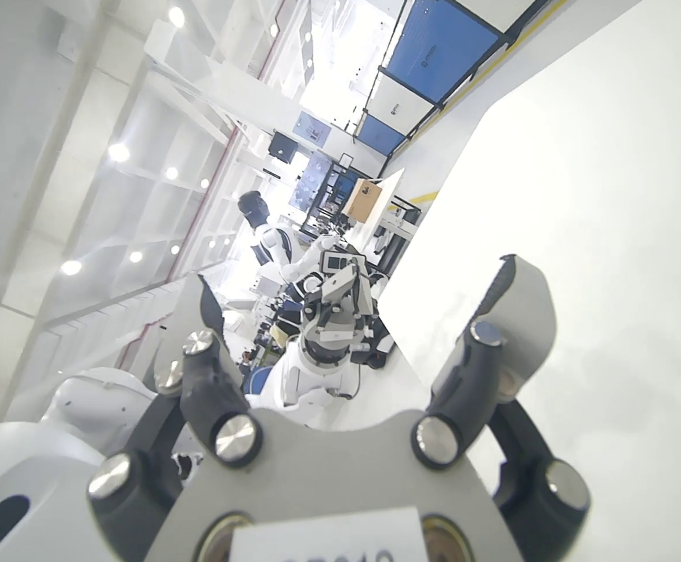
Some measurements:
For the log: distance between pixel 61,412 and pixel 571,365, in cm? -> 62.5 centimeters
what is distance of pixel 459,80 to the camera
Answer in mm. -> 2812 millimeters
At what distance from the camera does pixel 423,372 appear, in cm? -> 40.3 centimeters
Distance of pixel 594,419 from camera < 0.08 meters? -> no
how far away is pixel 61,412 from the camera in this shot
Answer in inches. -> 15.3 inches
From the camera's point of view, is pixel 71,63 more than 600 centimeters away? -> no
